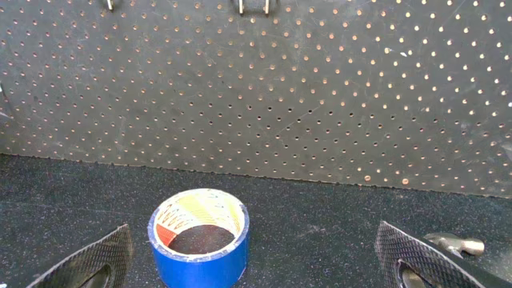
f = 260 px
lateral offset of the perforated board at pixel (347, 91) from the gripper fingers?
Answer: For the fingers to line up with the perforated board at pixel (347, 91), the hand should shift 10.7 cm to the right.
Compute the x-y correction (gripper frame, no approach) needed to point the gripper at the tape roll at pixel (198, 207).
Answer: The alignment correction needed for the tape roll at pixel (198, 207) in the gripper's own frame is 6.2 cm to the left and 11.3 cm down.
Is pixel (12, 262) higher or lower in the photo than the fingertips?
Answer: In the photo, pixel (12, 262) appears lower than the fingertips.
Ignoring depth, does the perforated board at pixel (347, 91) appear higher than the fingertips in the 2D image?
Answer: Yes.
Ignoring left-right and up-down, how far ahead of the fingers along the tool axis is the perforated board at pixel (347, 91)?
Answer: Counting only the direction the gripper points, the perforated board at pixel (347, 91) is ahead of the jaw tips by 23.6 cm.
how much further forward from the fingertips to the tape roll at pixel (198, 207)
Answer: The fingertips would come level with the tape roll at pixel (198, 207) after a forward move of 13.8 cm.
